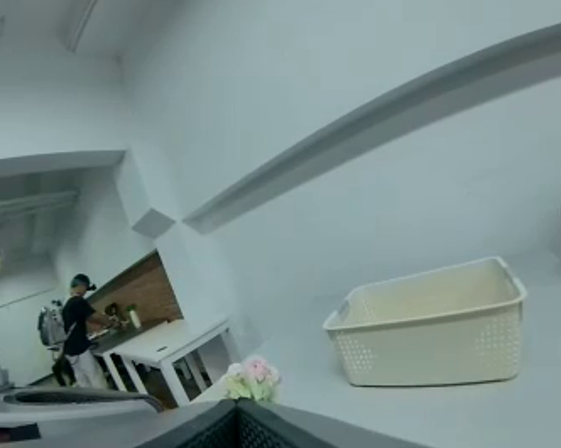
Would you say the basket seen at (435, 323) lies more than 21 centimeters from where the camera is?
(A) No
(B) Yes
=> B
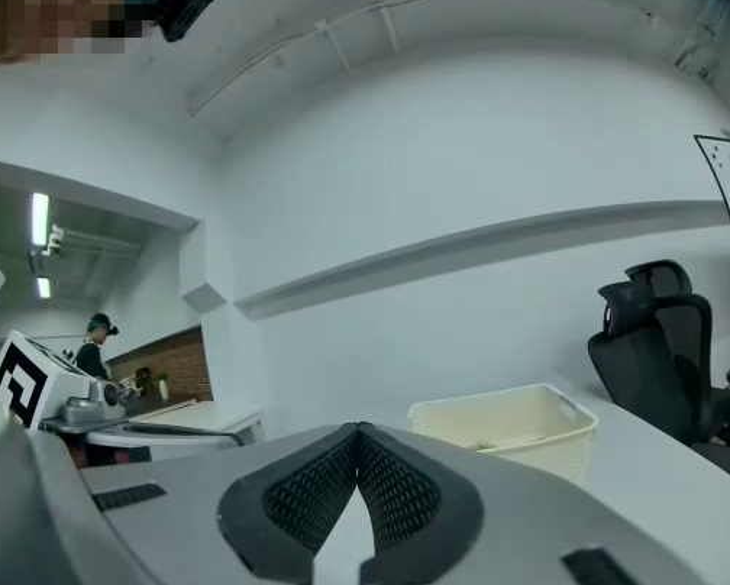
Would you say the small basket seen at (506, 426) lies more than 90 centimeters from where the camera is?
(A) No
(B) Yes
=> A
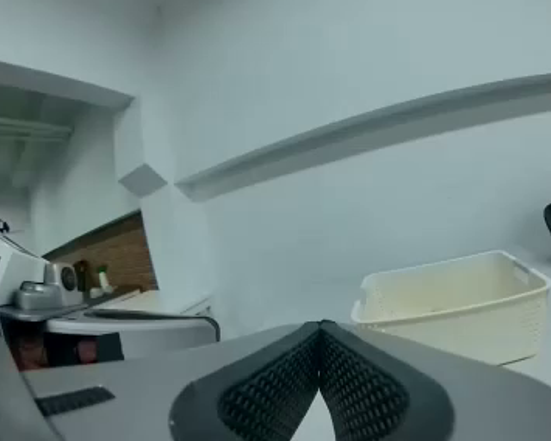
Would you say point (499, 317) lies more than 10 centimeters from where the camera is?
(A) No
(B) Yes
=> B
